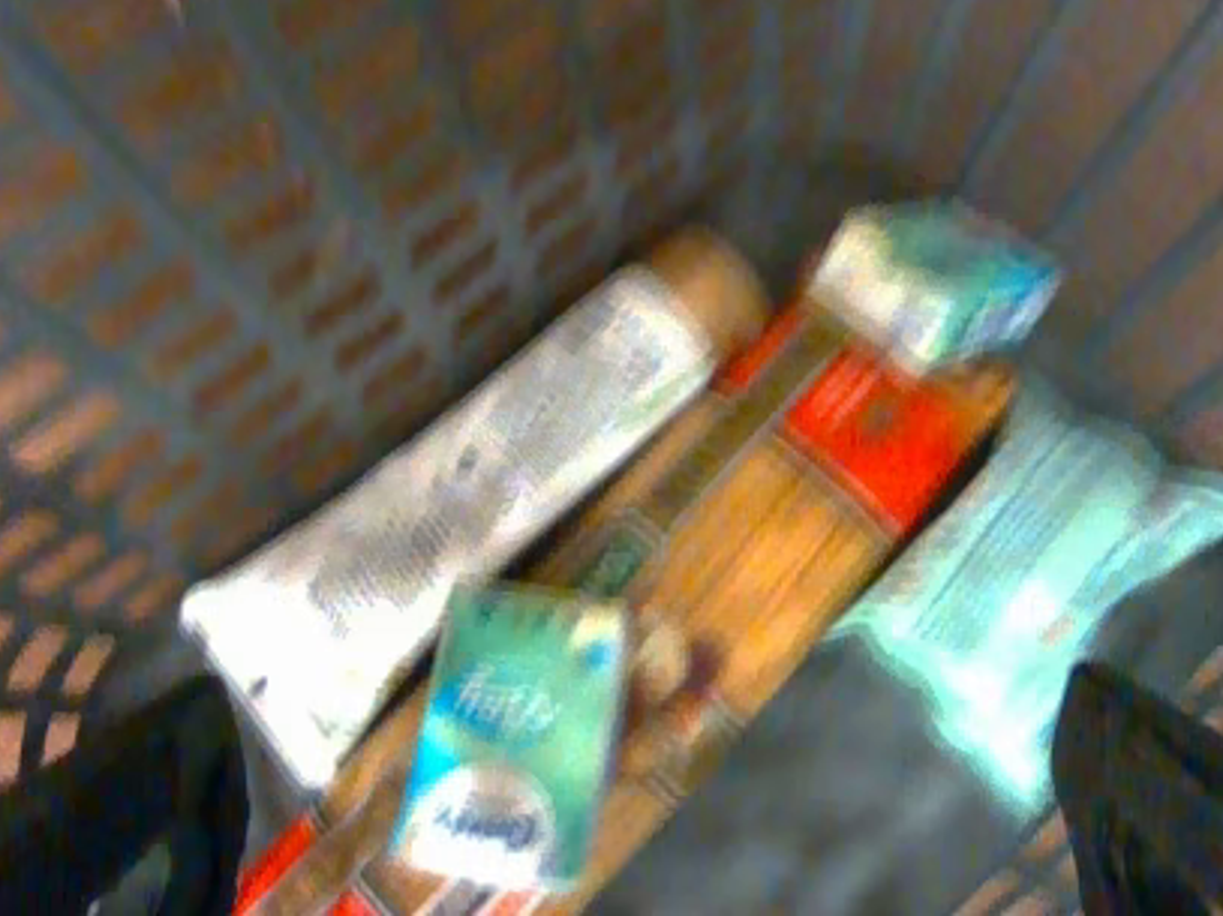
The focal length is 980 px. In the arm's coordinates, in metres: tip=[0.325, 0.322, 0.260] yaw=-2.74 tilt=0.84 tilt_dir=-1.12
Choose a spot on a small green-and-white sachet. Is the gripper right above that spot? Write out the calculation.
Small green-and-white sachet: pixel (509, 734)
Spot straight below the gripper: (681, 751)
Offset right in the image ≈ -0.046 m
Offset up in the image ≈ 0.003 m
Image right, in the arm's axes = (cos(yaw), sin(yaw)) = (cos(-2.74), sin(-2.74)) = (-0.920, -0.391)
Image up, in the arm's axes = (-sin(yaw), cos(yaw)) = (0.391, -0.920)
Move = offset right * image right + offset up * image up = -0.046 * (-0.920, -0.391) + 0.003 * (0.391, -0.920) = (0.043, 0.015) m
Goal = tip + move = (0.325, 0.322) + (0.043, 0.015) = (0.368, 0.337) m
Length of the move = sqrt(0.043^2 + 0.015^2) = 0.046 m
Lined up (within 0.02 m)? 0.046 >= 0.02, so no
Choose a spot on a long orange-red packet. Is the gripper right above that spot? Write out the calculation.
Long orange-red packet: pixel (788, 512)
Spot straight below the gripper: (681, 751)
Offset right in the image ≈ 0.034 m
Offset up in the image ≈ 0.072 m
Image right, in the arm's axes = (cos(yaw), sin(yaw)) = (cos(-2.74), sin(-2.74)) = (-0.920, -0.391)
Image up, in the arm's axes = (-sin(yaw), cos(yaw)) = (0.391, -0.920)
Move = offset right * image right + offset up * image up = 0.034 * (-0.920, -0.391) + 0.072 * (0.391, -0.920) = (-0.003, -0.080) m
Goal = tip + move = (0.325, 0.322) + (-0.003, -0.080) = (0.322, 0.242) m
Length of the move = sqrt((-0.003)^2 + (-0.080)^2) = 0.080 m
Lined up (within 0.02 m)? 0.080 >= 0.02, so no
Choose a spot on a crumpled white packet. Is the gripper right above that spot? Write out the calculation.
Crumpled white packet: pixel (470, 485)
Spot straight below the gripper: (681, 751)
Offset right in the image ≈ -0.070 m
Offset up in the image ≈ 0.082 m
Image right, in the arm's axes = (cos(yaw), sin(yaw)) = (cos(-2.74), sin(-2.74)) = (-0.920, -0.391)
Image up, in the arm's axes = (-sin(yaw), cos(yaw)) = (0.391, -0.920)
Move = offset right * image right + offset up * image up = -0.070 * (-0.920, -0.391) + 0.082 * (0.391, -0.920) = (0.096, -0.048) m
Goal = tip + move = (0.325, 0.322) + (0.096, -0.048) = (0.421, 0.274) m
Length of the move = sqrt(0.096^2 + (-0.048)^2) = 0.107 m
Lined up (within 0.02 m)? 0.107 >= 0.02, so no
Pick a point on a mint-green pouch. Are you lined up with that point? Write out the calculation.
Mint-green pouch: pixel (1047, 572)
Spot straight below the gripper: (681, 751)
Offset right in the image ≈ 0.114 m
Offset up in the image ≈ 0.053 m
Image right, in the arm's axes = (cos(yaw), sin(yaw)) = (cos(-2.74), sin(-2.74)) = (-0.920, -0.391)
Image up, in the arm's axes = (-sin(yaw), cos(yaw)) = (0.391, -0.920)
Move = offset right * image right + offset up * image up = 0.114 * (-0.920, -0.391) + 0.053 * (0.391, -0.920) = (-0.084, -0.093) m
Goal = tip + move = (0.325, 0.322) + (-0.084, -0.093) = (0.241, 0.229) m
Length of the move = sqrt((-0.084)^2 + (-0.093)^2) = 0.125 m
Lined up (within 0.02 m)? 0.125 >= 0.02, so no
